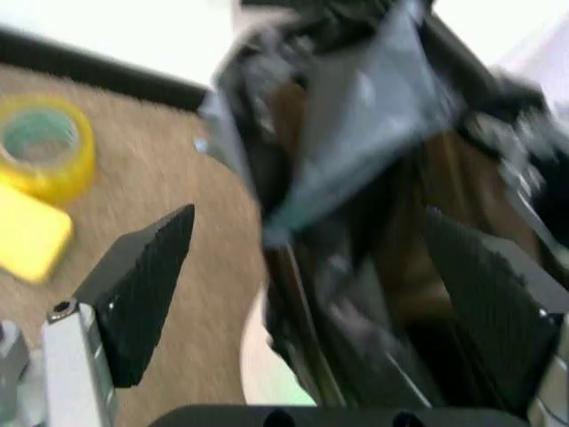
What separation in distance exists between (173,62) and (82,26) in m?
0.112

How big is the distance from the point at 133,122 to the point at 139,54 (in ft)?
0.249

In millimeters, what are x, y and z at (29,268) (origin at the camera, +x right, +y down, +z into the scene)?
(-269, 44, 306)

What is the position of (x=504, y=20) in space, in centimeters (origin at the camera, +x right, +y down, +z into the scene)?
(38.3, -24.8, 49.3)

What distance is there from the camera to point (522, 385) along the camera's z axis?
79mm

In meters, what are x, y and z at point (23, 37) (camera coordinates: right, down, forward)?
(-0.323, -0.165, 0.361)

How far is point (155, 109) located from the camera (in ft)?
1.507

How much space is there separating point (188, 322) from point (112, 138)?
0.769ft

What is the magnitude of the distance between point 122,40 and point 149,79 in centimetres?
5.1

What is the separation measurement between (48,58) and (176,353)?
0.340 m

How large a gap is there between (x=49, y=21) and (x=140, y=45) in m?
0.102

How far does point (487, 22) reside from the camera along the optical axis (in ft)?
1.608

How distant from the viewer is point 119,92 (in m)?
0.442

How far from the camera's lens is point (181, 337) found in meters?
0.345

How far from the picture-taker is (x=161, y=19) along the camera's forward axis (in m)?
0.386

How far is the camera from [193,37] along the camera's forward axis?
407 mm

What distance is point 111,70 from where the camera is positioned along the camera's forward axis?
1.346 ft

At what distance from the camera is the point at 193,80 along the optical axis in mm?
442
